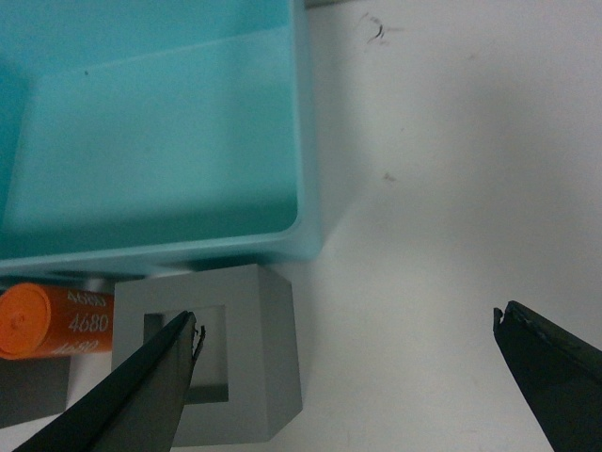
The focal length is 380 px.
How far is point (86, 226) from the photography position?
32.9 centimetres

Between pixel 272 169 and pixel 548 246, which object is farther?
pixel 272 169

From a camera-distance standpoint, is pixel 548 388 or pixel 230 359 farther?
pixel 230 359

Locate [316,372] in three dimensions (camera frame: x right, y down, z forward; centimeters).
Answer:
(1.0, 10.0, 26.3)

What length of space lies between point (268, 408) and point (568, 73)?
318 millimetres

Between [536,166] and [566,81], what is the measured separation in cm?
7.4

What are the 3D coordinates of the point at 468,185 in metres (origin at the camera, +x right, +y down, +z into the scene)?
(0.124, -0.034, 0.276)

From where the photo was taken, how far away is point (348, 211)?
0.289 metres

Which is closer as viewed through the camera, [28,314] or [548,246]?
[28,314]

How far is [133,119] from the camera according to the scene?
0.352m

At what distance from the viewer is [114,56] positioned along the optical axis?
0.369m

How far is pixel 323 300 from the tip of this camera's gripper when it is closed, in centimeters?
17.7

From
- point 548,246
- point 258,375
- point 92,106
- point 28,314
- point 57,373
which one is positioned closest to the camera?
point 258,375

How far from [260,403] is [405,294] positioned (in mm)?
130

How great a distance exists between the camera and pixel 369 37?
326 millimetres

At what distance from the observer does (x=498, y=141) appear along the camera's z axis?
28.0 cm

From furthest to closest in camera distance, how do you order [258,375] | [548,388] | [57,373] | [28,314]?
[57,373]
[28,314]
[258,375]
[548,388]

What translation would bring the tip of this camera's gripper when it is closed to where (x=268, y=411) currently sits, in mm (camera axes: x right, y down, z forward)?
(-25, 69, 88)

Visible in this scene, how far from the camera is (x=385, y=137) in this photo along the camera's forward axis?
0.299m

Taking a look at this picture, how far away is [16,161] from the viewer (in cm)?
36.4

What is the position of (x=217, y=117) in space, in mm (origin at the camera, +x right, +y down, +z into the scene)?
(-75, -101, 333)

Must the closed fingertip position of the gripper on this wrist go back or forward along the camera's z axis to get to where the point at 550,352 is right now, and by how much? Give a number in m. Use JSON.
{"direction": "back", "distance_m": 0.019}

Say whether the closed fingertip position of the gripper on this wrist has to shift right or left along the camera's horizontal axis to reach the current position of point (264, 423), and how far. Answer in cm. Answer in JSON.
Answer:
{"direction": "left", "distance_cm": 2.6}

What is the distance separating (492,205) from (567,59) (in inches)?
5.24

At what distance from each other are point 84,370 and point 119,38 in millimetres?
297

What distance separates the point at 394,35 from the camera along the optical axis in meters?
0.322
